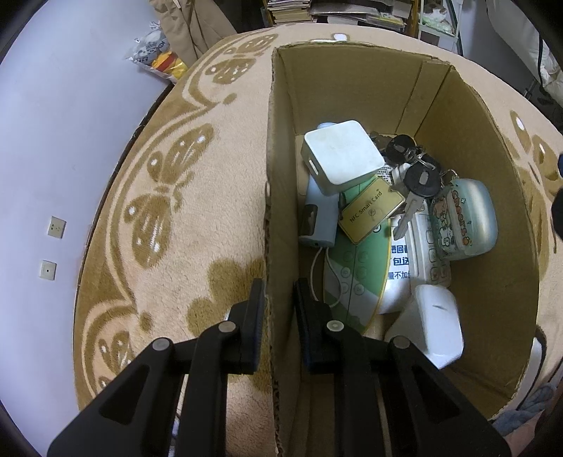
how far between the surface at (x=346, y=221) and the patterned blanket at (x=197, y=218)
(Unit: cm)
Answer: 14.8
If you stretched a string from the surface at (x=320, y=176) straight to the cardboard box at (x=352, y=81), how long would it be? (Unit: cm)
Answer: 8.6
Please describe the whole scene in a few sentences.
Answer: An open brown cardboard box sits on a beige and tan patterned cloth, with keys, a white rounded-corner block and other small items inside. The black fingers of a gripper reach in from the bottom edge. A pale wall with two outlets is on the left, and some clutter is visible along the top.
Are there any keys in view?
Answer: Yes, there are.
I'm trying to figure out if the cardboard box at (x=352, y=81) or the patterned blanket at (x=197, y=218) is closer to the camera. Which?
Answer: cardboard box
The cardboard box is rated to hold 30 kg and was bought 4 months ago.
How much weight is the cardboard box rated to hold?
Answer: The cardboard box is rated to hold 30 kg.
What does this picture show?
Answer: It shows a gripper at an open box holding a jumble of small household items.
